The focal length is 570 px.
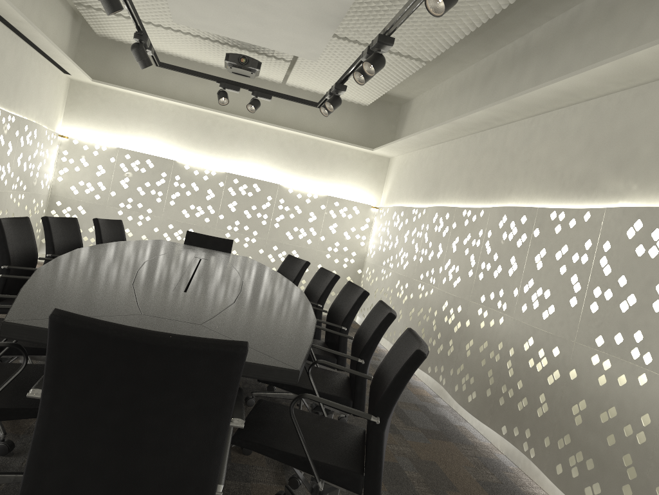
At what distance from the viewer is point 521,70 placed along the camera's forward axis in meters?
3.99

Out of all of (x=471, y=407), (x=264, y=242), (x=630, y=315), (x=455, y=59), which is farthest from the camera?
(x=264, y=242)

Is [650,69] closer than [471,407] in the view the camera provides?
Yes

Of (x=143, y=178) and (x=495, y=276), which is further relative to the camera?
(x=143, y=178)

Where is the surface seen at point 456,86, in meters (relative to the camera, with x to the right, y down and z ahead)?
(1.16, -1.47, 5.19)

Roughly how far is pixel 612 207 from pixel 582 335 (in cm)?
61

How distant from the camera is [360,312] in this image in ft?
21.6

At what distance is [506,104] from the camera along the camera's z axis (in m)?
3.54

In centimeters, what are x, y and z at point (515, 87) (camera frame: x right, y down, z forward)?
(131, -113, 403)

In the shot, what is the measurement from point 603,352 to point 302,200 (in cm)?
449

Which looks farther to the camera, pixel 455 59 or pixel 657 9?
pixel 455 59

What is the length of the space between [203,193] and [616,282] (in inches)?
189

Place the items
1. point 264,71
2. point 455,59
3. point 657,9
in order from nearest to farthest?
point 657,9, point 455,59, point 264,71

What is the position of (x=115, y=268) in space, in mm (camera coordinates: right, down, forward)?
(-965, 94, 2573)

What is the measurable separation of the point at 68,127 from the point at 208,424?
5.85 m

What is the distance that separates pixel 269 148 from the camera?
6.65 meters

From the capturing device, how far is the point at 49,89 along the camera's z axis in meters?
5.65

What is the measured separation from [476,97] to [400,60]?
692mm

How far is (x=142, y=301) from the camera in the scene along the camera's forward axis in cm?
195

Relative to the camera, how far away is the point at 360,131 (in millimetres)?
6829

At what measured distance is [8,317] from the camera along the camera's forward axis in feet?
4.60

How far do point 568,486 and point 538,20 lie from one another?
113 inches

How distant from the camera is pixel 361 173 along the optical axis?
22.5 feet
